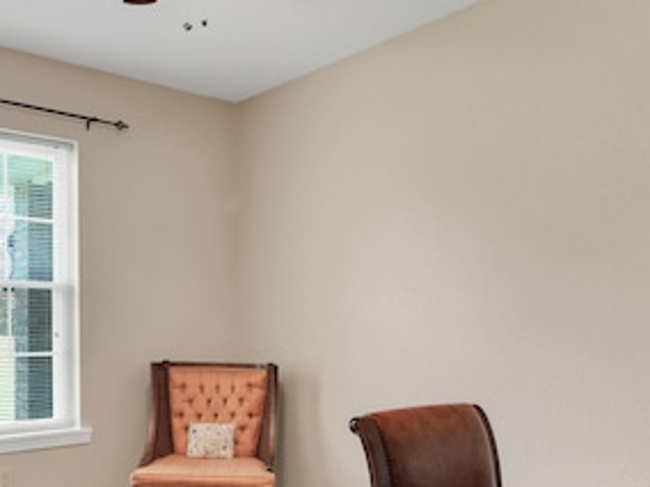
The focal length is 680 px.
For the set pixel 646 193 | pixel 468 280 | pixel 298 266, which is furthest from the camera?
pixel 298 266

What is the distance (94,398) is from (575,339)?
2474 mm

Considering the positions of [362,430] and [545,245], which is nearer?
[362,430]

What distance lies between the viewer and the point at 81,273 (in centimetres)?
363

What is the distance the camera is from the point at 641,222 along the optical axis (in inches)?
102

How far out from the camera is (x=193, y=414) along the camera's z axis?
3716 mm

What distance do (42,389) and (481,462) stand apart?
2.54 meters

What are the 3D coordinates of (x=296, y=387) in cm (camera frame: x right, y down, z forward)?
(-18, 84, 386)

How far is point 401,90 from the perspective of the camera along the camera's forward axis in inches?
137

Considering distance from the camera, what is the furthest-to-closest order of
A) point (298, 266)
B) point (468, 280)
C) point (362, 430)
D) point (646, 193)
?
point (298, 266), point (468, 280), point (646, 193), point (362, 430)

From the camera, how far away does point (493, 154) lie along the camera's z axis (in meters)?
3.07

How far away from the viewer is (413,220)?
132 inches

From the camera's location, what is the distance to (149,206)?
13.0 feet

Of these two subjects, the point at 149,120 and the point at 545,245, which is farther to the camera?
the point at 149,120

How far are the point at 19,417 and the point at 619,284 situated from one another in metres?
2.92

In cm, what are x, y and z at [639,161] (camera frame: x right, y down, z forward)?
(110, -27, 263)

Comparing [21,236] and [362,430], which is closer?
[362,430]

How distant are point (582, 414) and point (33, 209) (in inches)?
112

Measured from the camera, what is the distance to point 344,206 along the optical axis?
3694 mm

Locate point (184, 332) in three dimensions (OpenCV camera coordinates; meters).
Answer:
(-0.87, 0.55, 4.05)

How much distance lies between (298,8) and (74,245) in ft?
5.56

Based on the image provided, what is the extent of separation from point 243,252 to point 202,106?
930 mm

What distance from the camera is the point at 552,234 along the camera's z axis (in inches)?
112
